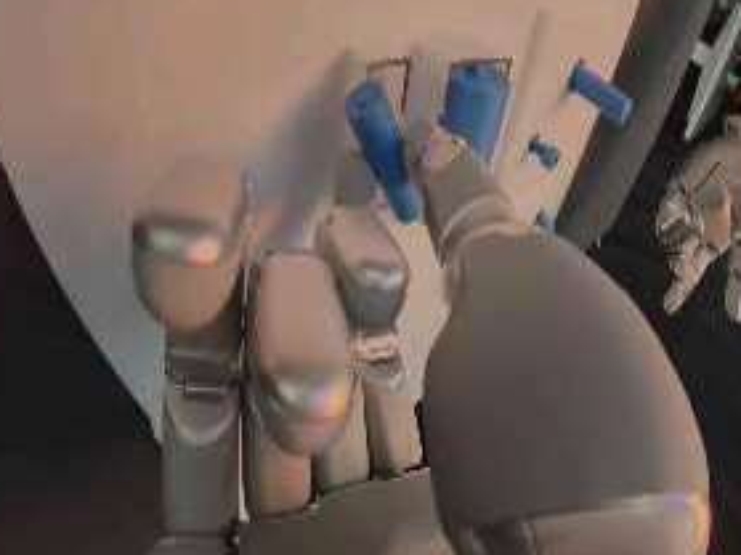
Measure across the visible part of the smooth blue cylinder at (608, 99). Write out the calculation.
Real size ≈ 4.3 cm
Edges: (574, 71), (628, 116)
Size in pixels = sqrt((628 - 574)^2 + (116 - 71)^2) = 70 px
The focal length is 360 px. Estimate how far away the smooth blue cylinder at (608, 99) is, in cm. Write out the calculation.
Distance = focal length * real size / size in pixels = 360 * 4.3 / 70 = 22.1 cm
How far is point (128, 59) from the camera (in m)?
0.070
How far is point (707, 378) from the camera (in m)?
0.974
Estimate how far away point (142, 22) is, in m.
0.068
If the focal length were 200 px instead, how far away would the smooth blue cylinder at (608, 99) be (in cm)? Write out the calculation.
Distance = focal length * real size / size in pixels = 200 * 4.3 / 70 = 12.3 cm
